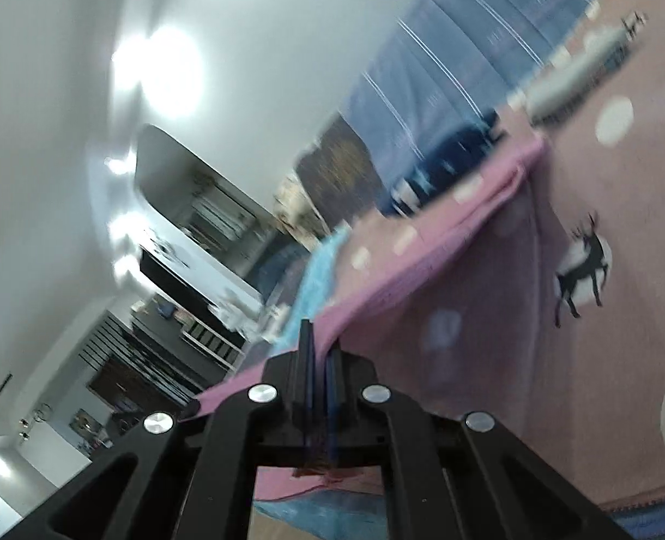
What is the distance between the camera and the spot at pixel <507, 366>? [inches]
10.9
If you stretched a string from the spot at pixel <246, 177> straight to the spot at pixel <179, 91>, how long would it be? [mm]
782
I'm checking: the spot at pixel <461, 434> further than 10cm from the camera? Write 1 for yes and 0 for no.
0
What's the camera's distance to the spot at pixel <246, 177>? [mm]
2193
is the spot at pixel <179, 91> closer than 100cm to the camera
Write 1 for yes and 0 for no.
0
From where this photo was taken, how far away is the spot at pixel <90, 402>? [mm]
3849
